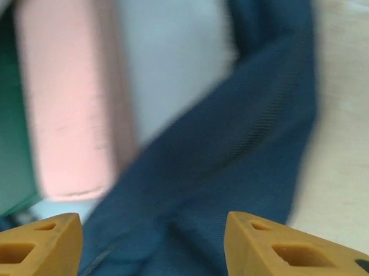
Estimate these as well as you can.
how far ahead of the gripper tips is the pink book at (x=70, y=96) along its axis Answer: Approximately 101 millimetres.
What lateral and vertical jog brings the TCP onto the line toward the pink book at (x=70, y=96)? Answer: Left by 54 millimetres, then up by 6 millimetres.
